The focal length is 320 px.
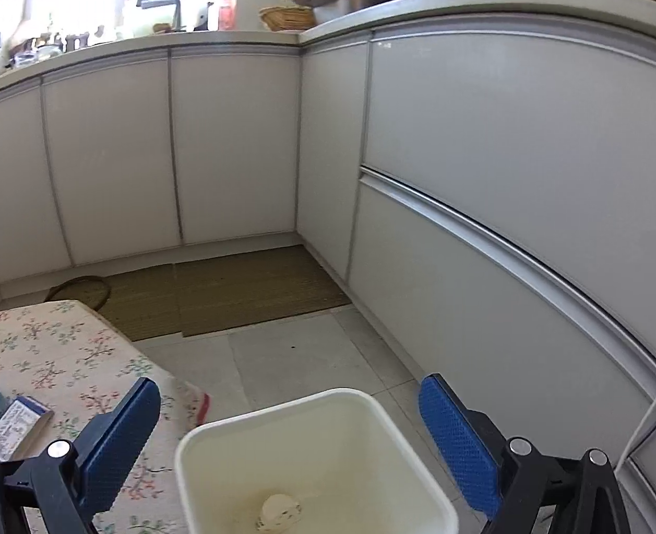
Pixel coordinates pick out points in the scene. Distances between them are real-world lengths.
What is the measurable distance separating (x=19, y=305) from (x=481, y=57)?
1404 millimetres

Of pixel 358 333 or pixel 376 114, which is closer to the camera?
pixel 376 114

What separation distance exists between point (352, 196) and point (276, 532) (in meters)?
0.690

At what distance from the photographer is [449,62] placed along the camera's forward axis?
1.334ft

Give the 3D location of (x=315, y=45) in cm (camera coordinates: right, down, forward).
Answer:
(-1.4, -62.9, 75.9)

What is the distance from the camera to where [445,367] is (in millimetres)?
536

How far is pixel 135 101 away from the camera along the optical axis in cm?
69.8

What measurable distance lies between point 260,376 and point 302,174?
644 millimetres

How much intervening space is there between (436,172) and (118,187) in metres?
0.849

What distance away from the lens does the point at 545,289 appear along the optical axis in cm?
34.3

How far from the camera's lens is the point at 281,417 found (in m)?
0.311

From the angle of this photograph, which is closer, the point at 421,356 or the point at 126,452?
the point at 126,452

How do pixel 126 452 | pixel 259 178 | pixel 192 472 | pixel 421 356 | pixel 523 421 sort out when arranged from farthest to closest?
pixel 259 178
pixel 421 356
pixel 523 421
pixel 192 472
pixel 126 452

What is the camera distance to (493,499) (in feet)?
0.179

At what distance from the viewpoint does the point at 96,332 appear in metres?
0.372

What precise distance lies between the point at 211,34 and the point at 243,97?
230 millimetres

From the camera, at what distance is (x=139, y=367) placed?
33.7cm

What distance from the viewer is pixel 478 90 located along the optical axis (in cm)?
37.7

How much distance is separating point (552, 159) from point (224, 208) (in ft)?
2.998

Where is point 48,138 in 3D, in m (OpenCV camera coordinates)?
(-0.777, -0.397, 0.603)

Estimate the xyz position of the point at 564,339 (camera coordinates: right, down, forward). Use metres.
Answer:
(0.301, 0.081, 0.316)

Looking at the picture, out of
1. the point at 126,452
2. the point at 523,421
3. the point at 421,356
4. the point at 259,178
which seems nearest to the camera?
the point at 126,452

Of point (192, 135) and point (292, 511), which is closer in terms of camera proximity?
point (292, 511)
